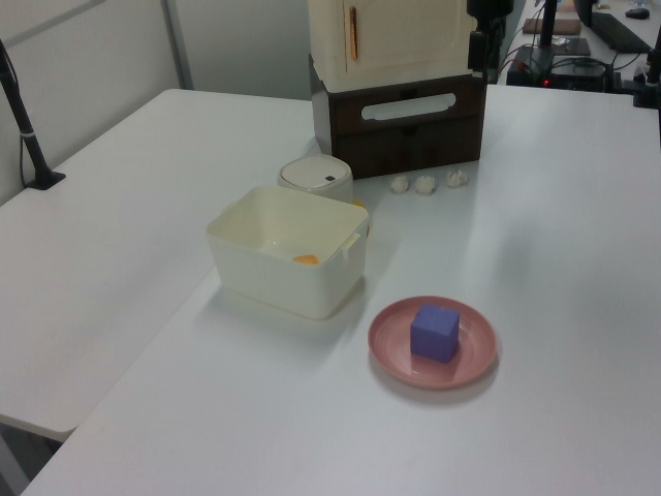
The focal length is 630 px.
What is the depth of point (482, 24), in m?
1.014
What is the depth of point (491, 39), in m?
1.036
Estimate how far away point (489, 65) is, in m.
1.136
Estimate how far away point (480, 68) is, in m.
1.022
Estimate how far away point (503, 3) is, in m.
0.993
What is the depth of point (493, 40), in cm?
103.2
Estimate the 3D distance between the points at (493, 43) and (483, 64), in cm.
4.3
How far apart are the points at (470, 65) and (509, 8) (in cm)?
10.4
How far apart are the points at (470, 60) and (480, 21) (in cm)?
6.3
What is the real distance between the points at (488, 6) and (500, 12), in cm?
2.3
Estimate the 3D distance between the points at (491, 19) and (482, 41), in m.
0.041
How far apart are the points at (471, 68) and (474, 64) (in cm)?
0.8
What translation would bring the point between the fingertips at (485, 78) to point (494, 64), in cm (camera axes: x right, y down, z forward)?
2.1, -3.1, 2.4
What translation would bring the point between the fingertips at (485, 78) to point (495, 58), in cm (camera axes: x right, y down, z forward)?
2.1, -3.9, 1.6
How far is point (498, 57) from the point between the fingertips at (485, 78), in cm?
4.9
